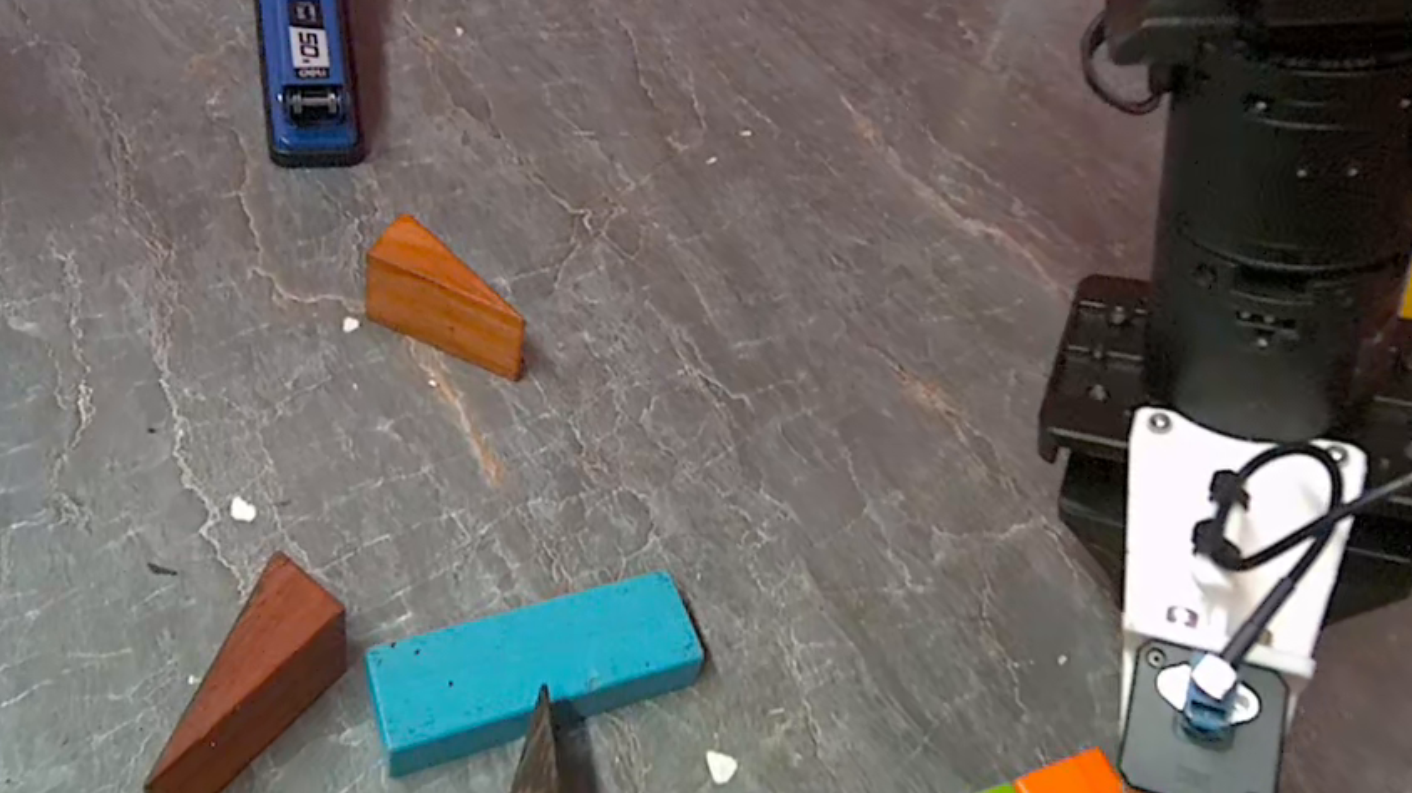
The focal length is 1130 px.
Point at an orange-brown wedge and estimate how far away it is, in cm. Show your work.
Pixel: (442, 303)
Endpoints: (370, 247), (514, 381)
Size in the image = √((514 - 370)² + (381 - 247)²) = 197 px
Actual size ≈ 6.4 cm
Depth = focal length × actual size / size in the image = 1130 × 6.4 / 197 = 36.7 cm
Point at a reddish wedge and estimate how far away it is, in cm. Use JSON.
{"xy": [246, 703], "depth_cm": 27.4}
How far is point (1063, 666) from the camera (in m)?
0.360
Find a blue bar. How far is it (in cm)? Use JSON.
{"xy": [529, 666], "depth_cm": 30.9}
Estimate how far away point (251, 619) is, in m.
0.286
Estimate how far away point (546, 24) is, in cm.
55.5
